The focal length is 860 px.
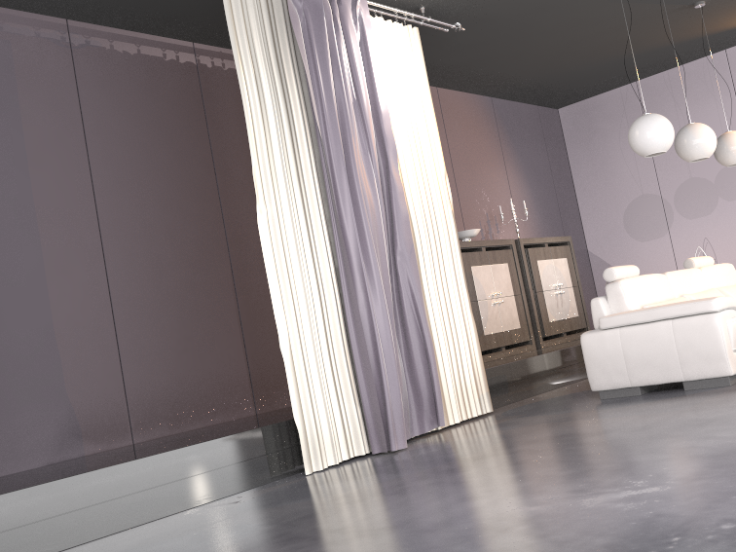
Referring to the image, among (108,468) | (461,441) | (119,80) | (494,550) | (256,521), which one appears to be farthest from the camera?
(119,80)

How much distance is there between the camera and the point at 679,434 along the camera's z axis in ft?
12.4

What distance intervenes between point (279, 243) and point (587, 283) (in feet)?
19.9

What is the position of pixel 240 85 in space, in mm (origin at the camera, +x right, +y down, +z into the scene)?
(-716, -1075, 4843)

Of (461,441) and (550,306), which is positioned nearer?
(461,441)

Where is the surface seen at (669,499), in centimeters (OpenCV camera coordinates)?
(92, 68, 264)

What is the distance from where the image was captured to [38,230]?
5.02 meters

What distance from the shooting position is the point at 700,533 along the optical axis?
2217mm

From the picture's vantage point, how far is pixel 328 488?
4097 mm

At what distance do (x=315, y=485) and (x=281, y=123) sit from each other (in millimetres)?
2087

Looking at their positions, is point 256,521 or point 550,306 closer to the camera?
point 256,521

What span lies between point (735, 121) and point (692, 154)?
2972 millimetres

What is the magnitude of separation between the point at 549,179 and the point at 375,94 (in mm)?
4783

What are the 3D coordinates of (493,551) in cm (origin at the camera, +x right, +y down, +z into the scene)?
(35, 77, 242)

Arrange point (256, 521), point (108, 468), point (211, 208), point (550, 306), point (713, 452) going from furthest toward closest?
point (550, 306)
point (211, 208)
point (108, 468)
point (256, 521)
point (713, 452)

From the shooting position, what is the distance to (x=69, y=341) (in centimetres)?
504

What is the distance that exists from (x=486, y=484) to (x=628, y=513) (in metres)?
0.94

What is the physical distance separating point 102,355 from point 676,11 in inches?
221

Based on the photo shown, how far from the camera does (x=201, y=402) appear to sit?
223 inches

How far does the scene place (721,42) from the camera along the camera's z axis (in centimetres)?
877

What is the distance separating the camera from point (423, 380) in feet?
17.6

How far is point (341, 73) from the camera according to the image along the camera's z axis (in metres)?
5.26

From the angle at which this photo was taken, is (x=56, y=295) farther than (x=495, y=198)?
No
